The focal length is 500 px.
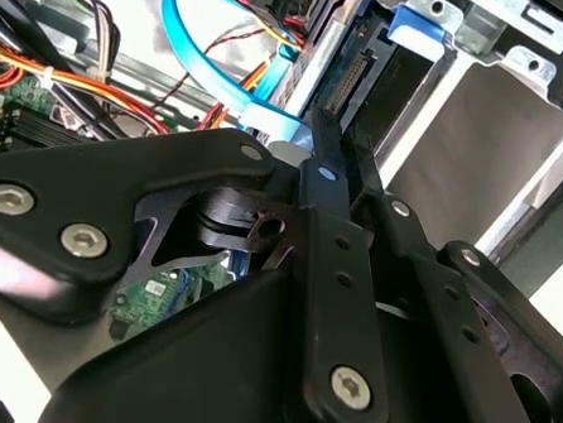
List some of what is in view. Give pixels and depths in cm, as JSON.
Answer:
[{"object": "disk", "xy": [367, 67], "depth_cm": 15.4}]

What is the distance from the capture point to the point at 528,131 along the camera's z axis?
19.2 cm

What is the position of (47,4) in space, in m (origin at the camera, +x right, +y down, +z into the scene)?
(-0.136, -0.120, 0.285)

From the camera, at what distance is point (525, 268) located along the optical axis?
16.9 centimetres

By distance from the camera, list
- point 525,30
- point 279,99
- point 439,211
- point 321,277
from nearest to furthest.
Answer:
point 321,277 → point 525,30 → point 279,99 → point 439,211

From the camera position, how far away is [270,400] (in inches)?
2.67

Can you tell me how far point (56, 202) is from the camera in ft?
0.250

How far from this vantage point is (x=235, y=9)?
0.289 meters

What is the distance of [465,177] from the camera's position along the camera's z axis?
9.40 inches

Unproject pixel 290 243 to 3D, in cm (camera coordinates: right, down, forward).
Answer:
(0.2, 0.6, 9.9)

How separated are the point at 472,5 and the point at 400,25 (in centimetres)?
2.4

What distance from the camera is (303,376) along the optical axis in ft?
0.216

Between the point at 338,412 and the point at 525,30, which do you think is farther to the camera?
the point at 525,30

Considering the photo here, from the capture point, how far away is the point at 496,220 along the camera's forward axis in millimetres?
167

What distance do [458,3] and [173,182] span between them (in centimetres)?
10.2

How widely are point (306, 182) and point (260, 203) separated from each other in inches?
0.47

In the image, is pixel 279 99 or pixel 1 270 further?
pixel 279 99

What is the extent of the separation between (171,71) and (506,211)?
0.226 meters
